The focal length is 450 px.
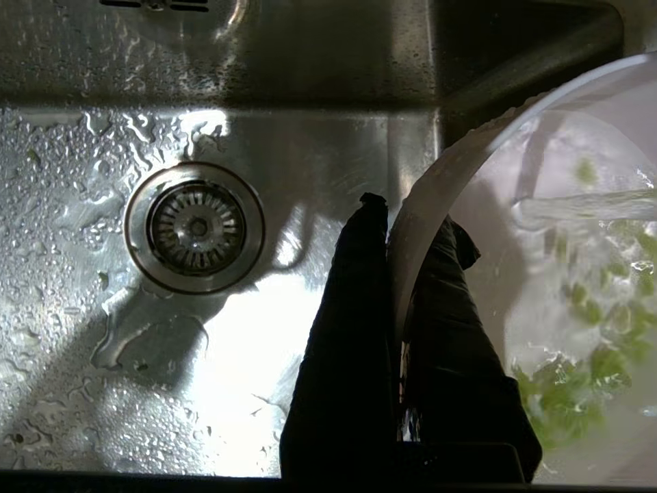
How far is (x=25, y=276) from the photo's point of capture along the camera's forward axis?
1.236ft

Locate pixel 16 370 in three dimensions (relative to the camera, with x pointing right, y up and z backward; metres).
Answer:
(-0.262, -0.104, -0.383)

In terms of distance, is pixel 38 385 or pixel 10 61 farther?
pixel 38 385

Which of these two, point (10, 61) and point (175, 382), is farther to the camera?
point (175, 382)

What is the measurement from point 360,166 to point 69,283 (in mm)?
273

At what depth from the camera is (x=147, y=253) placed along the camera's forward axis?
0.394 m

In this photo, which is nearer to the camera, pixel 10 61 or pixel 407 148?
pixel 10 61

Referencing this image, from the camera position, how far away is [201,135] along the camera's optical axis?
1.278 ft

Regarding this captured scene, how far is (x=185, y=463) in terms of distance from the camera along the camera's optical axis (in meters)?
0.415

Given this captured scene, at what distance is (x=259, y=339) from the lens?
0.419 meters

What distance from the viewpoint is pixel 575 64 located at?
0.251m

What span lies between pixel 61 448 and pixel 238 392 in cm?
15.7

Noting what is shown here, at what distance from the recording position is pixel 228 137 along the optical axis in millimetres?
394

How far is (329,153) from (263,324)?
0.170 meters

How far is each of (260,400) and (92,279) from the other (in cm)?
18.4

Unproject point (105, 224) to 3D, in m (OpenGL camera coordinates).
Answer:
(-0.188, 0.018, -0.383)

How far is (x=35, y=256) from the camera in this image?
376 millimetres

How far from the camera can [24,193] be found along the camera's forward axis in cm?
37.0

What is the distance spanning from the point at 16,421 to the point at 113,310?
12.2 cm

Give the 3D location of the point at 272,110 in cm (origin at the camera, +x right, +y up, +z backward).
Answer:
(-4.8, 11.9, -39.2)

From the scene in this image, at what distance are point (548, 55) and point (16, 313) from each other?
1.453 feet
